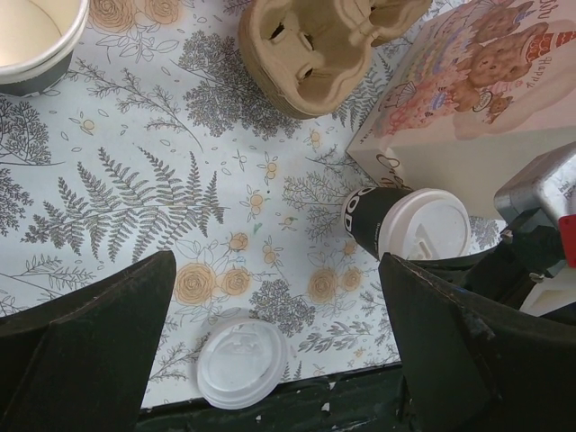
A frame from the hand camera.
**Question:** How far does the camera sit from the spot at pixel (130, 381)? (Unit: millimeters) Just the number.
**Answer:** 108

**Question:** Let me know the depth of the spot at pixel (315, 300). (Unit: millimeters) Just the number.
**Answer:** 396

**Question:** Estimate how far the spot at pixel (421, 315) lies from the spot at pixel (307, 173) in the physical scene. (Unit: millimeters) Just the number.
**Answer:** 277

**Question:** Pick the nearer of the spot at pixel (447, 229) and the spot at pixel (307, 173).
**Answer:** spot at pixel (447, 229)

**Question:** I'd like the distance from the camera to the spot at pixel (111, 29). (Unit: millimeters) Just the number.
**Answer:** 272

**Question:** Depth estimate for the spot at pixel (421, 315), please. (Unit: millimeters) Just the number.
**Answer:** 107

